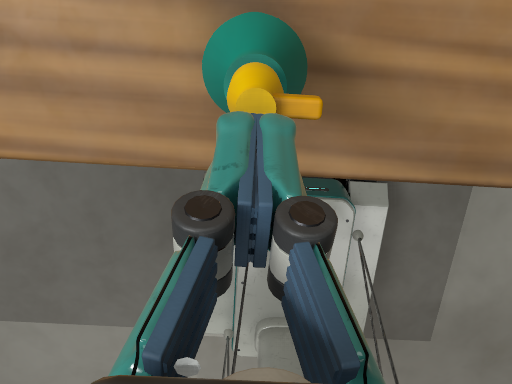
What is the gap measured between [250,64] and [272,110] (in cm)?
3.7

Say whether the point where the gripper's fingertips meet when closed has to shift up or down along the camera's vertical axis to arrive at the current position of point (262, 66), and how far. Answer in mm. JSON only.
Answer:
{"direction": "up", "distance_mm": 43}

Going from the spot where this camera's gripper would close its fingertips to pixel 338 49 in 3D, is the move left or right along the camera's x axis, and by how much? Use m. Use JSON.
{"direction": "right", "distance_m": 0.068}

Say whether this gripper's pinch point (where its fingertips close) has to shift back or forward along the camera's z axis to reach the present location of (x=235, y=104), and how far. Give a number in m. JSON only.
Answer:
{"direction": "forward", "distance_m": 0.023}

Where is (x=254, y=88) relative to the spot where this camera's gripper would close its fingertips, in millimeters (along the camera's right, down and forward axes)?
(0, -28, 12)

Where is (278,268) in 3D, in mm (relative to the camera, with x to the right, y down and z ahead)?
(6, 19, 107)

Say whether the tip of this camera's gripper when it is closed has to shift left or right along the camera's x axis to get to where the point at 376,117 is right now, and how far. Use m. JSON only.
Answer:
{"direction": "right", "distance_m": 0.106}

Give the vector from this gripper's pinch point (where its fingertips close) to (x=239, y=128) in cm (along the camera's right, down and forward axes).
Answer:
(-0.4, -1.1, -0.7)

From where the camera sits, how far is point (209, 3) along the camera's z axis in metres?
0.345

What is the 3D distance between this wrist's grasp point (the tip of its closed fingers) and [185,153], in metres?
0.266

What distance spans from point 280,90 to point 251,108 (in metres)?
0.019

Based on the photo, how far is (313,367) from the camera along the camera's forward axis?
88 mm

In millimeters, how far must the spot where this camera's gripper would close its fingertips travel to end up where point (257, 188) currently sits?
25

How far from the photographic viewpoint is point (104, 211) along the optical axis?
1.344 m

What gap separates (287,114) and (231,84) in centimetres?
2.6

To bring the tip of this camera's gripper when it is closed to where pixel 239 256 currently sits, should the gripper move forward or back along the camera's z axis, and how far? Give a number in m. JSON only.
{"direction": "back", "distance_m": 0.019}

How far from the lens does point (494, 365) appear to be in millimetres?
1599

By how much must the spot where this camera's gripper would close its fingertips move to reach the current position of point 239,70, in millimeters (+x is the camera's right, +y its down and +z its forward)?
(-6, -41, 39)

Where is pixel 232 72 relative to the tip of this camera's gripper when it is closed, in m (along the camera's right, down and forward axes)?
(-0.010, -0.045, 0.055)

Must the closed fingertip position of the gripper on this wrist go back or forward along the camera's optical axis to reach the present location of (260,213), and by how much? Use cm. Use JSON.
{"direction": "back", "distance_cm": 2.9}
